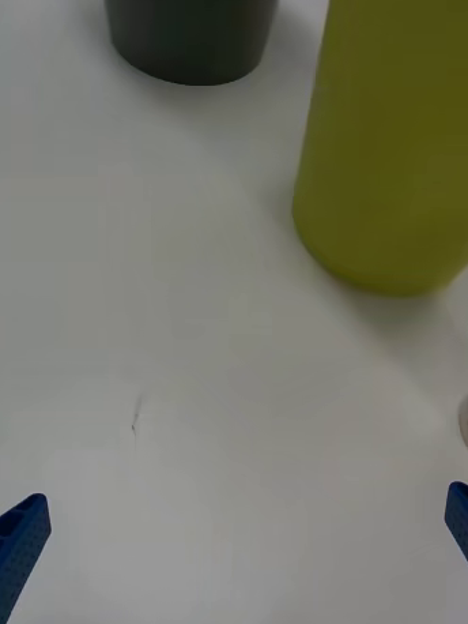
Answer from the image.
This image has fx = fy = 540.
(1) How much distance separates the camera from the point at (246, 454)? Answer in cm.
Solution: 33
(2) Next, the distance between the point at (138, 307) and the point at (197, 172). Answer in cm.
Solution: 14
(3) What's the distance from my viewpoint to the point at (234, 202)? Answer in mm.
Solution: 445
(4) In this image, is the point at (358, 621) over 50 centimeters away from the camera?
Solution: no
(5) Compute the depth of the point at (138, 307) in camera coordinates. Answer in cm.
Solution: 37
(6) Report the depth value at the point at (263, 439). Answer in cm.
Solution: 34
